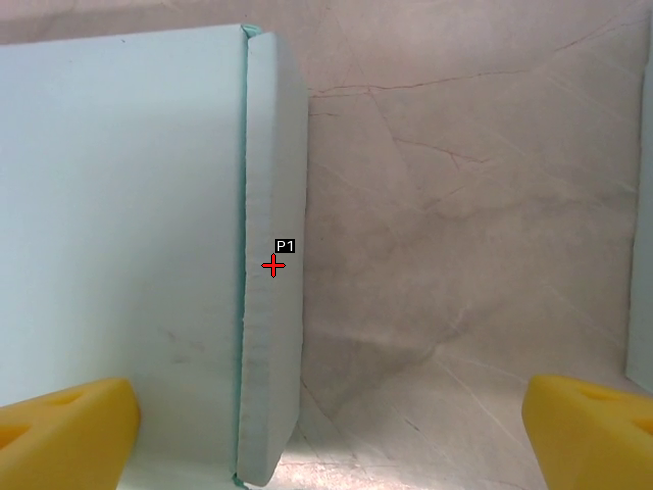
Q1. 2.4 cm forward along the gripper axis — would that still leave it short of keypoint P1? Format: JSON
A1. {"result": false}

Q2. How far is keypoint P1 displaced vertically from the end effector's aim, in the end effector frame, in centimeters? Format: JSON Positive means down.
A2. {"down_cm": -2.7}

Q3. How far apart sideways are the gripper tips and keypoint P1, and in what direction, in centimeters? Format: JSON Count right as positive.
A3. {"right_cm": -1.3}

